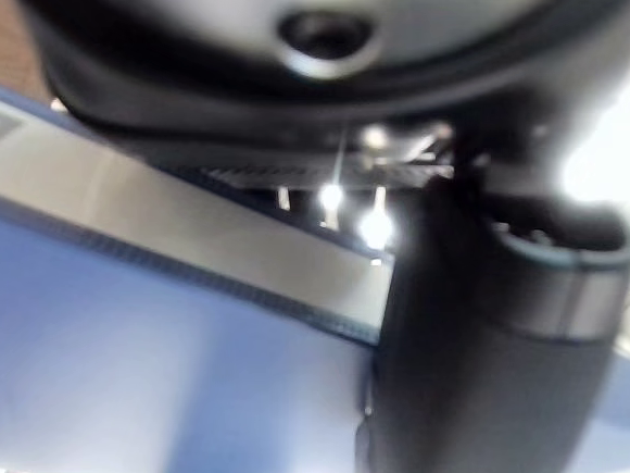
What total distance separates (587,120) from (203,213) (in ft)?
0.234

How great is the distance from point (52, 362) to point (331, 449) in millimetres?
68

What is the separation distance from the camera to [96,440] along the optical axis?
78 millimetres

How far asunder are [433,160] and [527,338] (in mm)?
34

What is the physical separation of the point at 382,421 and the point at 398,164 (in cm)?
5.0

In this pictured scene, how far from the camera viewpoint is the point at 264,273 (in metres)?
0.068

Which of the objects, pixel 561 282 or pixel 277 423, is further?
pixel 277 423

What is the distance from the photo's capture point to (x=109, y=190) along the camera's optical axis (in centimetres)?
6.4

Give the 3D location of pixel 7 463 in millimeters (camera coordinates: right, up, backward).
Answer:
(-77, -57, -79)

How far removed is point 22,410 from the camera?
71 millimetres

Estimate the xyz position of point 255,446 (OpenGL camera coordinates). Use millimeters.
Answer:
(-16, -55, -83)

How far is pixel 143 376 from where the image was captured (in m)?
0.069

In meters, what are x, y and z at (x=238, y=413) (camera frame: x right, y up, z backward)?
(-0.018, -0.043, -0.076)

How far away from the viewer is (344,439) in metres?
0.081

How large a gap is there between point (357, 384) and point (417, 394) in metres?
0.022

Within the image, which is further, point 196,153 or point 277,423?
point 277,423

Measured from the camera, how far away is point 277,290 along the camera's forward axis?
6.6 cm

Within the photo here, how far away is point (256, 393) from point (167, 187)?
0.050 m

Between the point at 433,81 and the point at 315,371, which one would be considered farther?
the point at 315,371

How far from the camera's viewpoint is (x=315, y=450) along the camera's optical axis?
83 mm

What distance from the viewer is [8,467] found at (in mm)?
80
